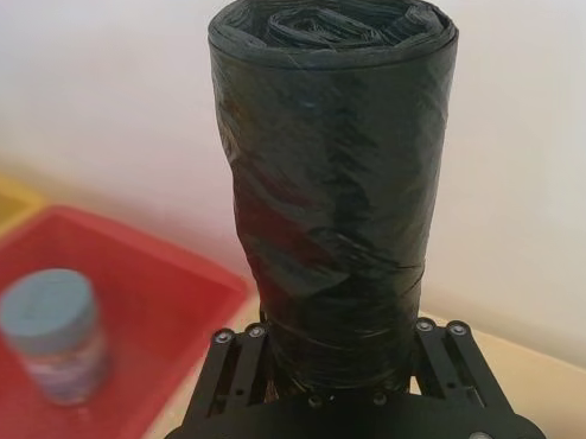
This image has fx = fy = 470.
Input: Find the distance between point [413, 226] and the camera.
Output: Approx. 9.5 centimeters
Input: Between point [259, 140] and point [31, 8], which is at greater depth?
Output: Point [31, 8]
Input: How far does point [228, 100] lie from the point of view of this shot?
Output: Approx. 8.2 centimeters
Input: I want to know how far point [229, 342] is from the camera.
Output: Approx. 14.6 centimeters
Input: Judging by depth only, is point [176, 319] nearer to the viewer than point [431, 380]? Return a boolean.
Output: False
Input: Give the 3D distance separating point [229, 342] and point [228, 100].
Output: Approx. 8.7 centimeters
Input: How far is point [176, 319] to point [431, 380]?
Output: Approx. 26.4 centimeters
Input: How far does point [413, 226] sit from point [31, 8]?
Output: Approx. 32.6 centimeters
